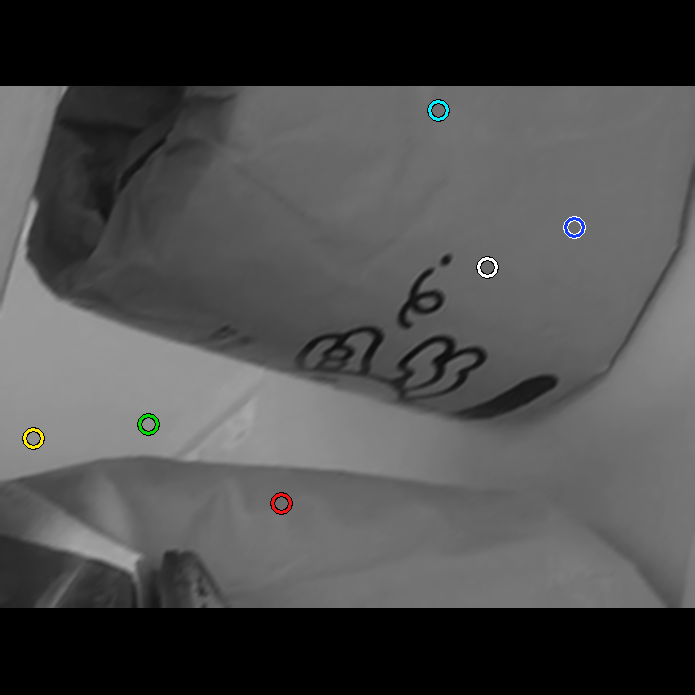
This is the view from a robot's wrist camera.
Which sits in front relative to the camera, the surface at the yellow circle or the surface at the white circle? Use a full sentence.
Between the surface at the yellow circle and the surface at the white circle, the lens is nearest to the surface at the white circle.
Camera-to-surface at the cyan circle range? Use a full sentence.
The picture puts the surface at the cyan circle at a depth of 19.6 centimetres.
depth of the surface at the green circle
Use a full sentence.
In this image, the depth of the surface at the green circle is roughly 79.8 centimetres.
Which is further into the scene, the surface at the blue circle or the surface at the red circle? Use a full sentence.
In this photo, of the surface at the blue circle and the surface at the red circle, the more distant one is the surface at the blue circle.
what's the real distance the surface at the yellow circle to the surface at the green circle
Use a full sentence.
The actual distance between the surface at the yellow circle and the surface at the green circle is close to 9.8 centimetres.
